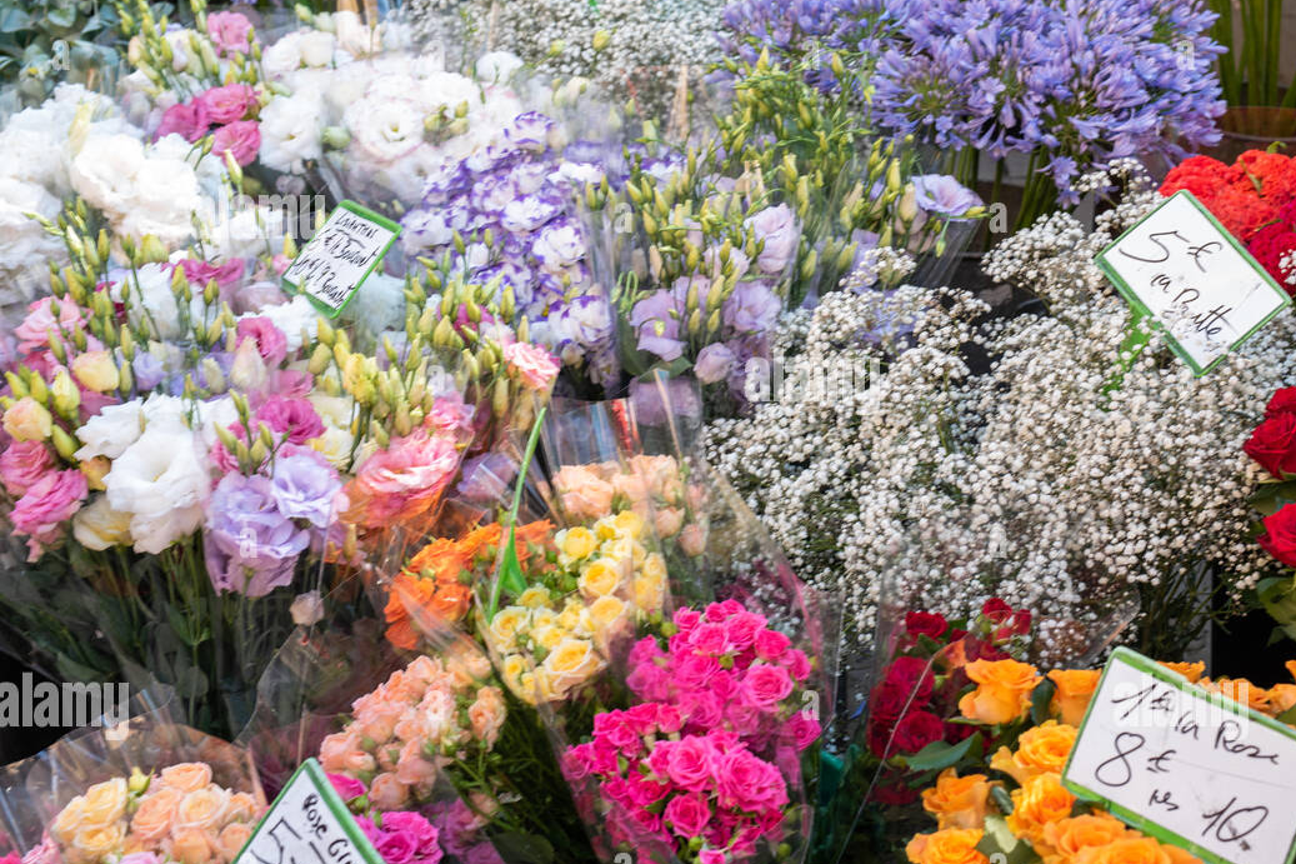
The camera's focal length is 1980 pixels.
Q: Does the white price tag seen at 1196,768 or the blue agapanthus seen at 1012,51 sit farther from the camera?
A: blue agapanthus
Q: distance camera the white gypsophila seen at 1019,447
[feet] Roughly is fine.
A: 6
